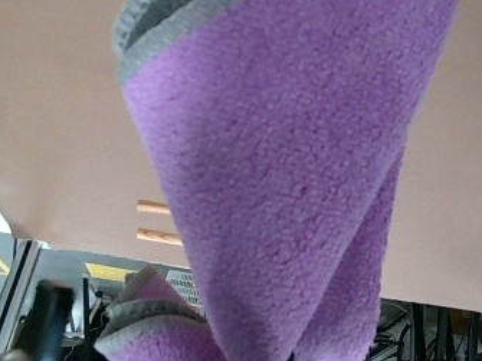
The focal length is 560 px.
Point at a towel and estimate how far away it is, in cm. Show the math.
Position in the image: (278, 48)
Endpoints: (121, 58), (406, 131)
Size in the image = √((406 − 121)² + (131 − 58)²) = 294 px
Physical size ≈ 6.9 cm
Distance from the camera = focal length × physical size / size in the image = 560 × 6.9 / 294 = 13.1 cm
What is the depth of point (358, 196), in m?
0.136
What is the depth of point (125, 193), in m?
0.957
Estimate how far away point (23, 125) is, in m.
0.800
